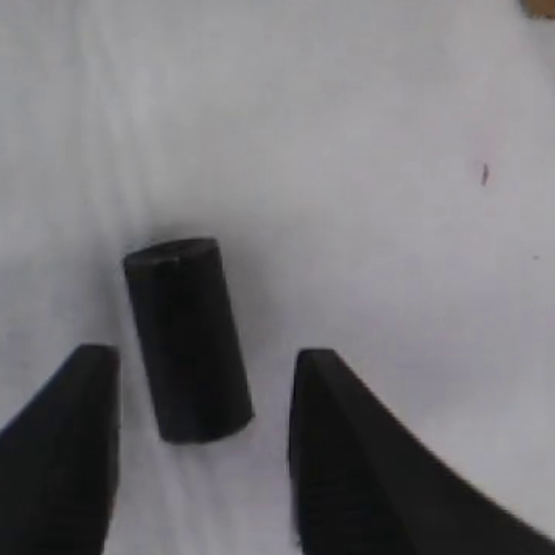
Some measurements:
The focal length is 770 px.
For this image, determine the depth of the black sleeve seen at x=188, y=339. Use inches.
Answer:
5.1 inches
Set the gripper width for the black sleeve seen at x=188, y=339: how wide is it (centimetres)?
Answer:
1.7 centimetres
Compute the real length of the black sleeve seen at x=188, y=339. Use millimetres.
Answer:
35 millimetres
